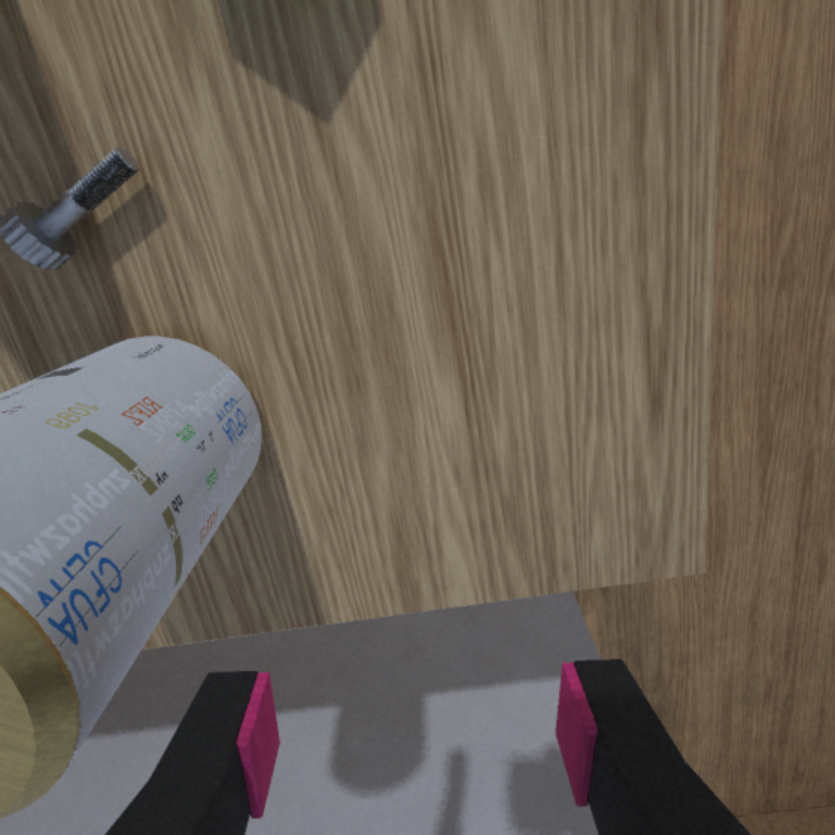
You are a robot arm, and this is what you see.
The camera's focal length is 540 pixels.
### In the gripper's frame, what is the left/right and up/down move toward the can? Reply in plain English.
You'd go 5.9 cm left and 2.9 cm up.

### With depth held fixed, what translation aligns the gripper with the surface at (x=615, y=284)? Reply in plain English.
Adjust 6.8 cm right and 6.3 cm up.

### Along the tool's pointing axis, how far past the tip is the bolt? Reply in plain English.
The bolt: 9.7 cm.

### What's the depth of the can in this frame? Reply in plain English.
Around 10.1 cm.

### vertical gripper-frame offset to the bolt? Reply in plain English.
8.1 cm up in the wrist view.

